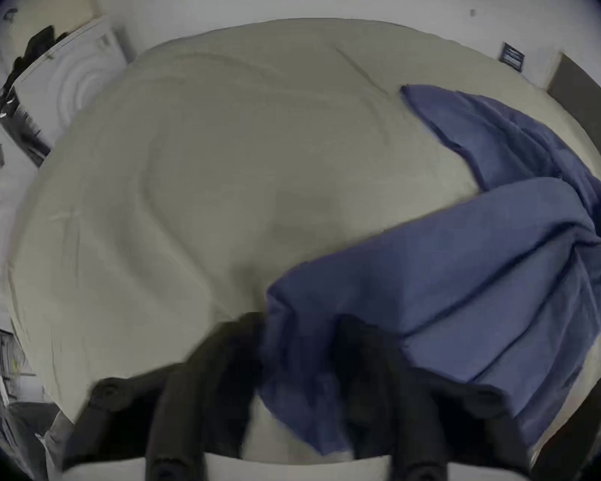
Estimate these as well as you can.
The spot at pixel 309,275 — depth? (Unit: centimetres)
11.9 cm
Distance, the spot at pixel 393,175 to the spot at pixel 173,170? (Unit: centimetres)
18.6 cm
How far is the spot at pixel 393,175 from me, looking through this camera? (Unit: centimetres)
14.0 cm
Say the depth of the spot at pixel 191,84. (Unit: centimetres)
24.0 cm
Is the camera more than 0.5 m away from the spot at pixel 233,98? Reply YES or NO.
NO
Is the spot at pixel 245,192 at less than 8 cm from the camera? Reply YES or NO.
NO
